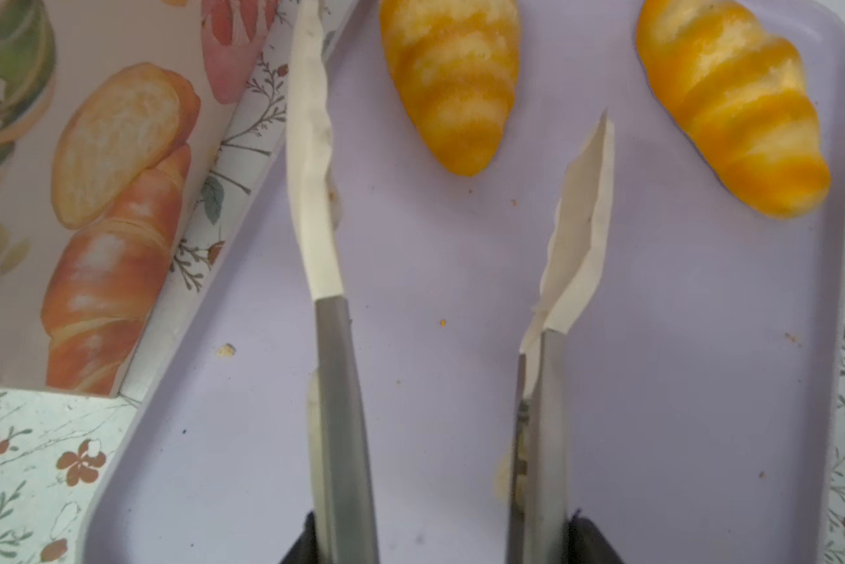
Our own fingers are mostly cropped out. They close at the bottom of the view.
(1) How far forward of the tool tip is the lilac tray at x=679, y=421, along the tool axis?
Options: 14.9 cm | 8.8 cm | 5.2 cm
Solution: 8.8 cm
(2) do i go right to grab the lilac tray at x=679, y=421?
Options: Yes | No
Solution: Yes
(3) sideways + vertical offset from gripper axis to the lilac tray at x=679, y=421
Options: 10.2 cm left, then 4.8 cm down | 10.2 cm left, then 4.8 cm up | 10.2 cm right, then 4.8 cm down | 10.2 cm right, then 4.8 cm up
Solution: 10.2 cm right, then 4.8 cm down
